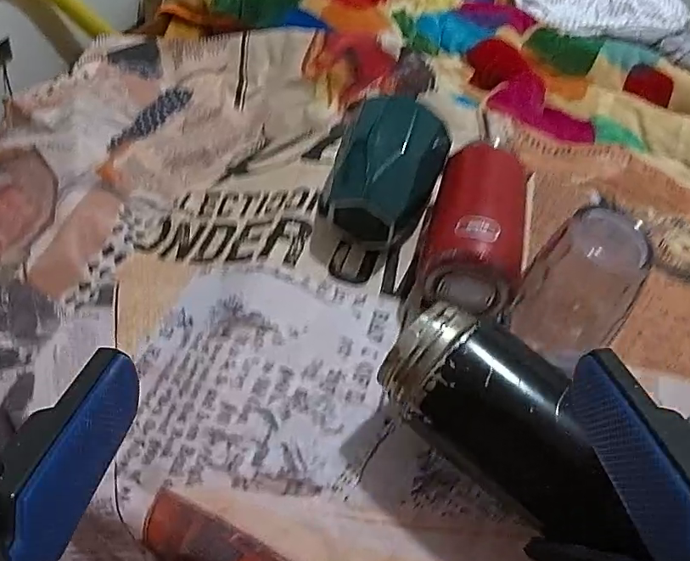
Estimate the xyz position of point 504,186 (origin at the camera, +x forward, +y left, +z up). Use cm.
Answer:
(30.6, -9.8, 5.6)

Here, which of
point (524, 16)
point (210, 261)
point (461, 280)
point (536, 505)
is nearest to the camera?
point (536, 505)

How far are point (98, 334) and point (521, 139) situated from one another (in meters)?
0.48

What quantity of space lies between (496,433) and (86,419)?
151 millimetres

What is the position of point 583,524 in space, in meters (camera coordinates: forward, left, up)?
(0.173, -0.091, -0.098)

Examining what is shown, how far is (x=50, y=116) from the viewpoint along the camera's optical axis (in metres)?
0.46

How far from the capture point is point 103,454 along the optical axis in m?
0.10

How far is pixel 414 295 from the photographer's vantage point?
1.049 feet

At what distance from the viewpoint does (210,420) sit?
25.8 cm

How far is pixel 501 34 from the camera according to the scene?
72.0cm

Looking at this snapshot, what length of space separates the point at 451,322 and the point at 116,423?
0.14 metres

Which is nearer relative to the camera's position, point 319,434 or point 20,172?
point 319,434

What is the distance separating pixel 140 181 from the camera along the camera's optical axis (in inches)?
17.31

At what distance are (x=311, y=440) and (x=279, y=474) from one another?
2.5 cm

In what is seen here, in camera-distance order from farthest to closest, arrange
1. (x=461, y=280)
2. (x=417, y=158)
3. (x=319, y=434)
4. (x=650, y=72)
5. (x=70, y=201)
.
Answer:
1. (x=650, y=72)
2. (x=70, y=201)
3. (x=417, y=158)
4. (x=461, y=280)
5. (x=319, y=434)

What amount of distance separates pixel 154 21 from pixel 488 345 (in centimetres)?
75.5

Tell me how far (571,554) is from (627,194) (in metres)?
0.45

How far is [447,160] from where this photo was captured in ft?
1.11

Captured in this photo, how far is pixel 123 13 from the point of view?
1.40 meters

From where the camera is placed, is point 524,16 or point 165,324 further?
point 524,16

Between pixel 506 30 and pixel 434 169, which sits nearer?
pixel 434 169

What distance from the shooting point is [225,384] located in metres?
0.27

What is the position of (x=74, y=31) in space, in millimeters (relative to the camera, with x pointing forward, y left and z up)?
(1227, 789, 685)
